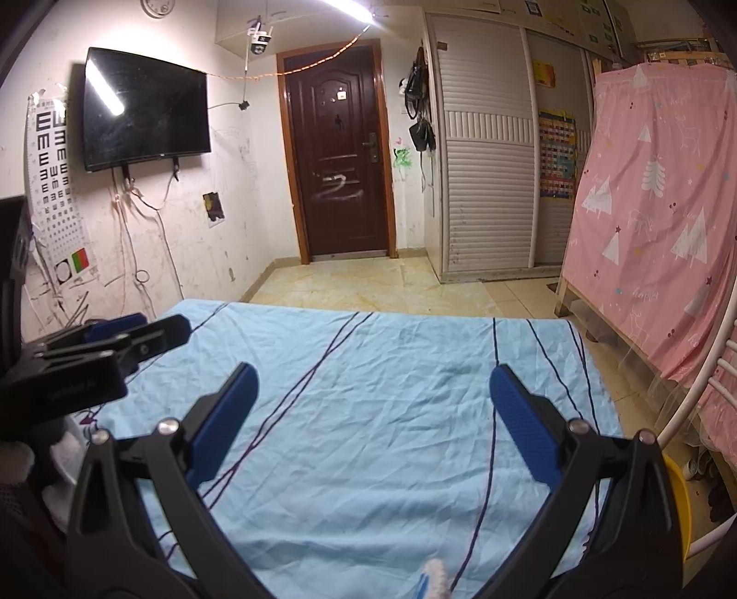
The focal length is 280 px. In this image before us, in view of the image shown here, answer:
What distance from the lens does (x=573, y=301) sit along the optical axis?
140.3cm

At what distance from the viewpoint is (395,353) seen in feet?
0.889

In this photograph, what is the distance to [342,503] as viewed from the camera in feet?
0.451

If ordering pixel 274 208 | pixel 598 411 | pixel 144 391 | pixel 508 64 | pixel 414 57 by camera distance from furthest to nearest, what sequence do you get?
1. pixel 274 208
2. pixel 414 57
3. pixel 508 64
4. pixel 144 391
5. pixel 598 411

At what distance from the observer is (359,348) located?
282mm

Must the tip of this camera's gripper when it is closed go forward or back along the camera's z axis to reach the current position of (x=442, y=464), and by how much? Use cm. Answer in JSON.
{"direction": "forward", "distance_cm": 3.0}

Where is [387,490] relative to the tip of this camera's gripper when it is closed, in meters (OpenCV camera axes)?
(0.007, 0.088, 0.016)

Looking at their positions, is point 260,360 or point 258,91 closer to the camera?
point 260,360

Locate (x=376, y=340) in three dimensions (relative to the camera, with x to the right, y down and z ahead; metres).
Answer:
(0.003, 0.051, 0.291)

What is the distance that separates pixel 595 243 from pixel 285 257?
2.527 metres

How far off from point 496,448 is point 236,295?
204.9 centimetres

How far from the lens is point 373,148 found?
2.239 meters

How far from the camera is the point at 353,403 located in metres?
0.218

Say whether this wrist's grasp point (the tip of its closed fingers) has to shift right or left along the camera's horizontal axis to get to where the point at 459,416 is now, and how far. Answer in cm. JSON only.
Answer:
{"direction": "right", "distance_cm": 6.4}

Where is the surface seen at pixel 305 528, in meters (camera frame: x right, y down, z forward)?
(-0.040, 0.141, 0.120)

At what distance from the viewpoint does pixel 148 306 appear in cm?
99.5

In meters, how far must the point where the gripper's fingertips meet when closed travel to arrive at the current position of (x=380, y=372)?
0.126

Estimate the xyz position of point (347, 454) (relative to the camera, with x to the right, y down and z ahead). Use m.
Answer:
(-0.018, 0.114, 0.173)

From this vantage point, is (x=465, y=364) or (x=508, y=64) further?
(x=508, y=64)

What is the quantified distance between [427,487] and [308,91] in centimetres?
271.0

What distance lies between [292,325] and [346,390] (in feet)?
0.424

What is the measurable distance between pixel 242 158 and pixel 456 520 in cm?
248.7

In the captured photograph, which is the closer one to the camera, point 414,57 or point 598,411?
point 598,411

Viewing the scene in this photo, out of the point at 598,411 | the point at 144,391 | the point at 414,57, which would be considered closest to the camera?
the point at 598,411

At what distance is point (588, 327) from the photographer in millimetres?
1286

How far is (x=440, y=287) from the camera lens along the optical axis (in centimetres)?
202.4

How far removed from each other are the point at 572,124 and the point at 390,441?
2448mm
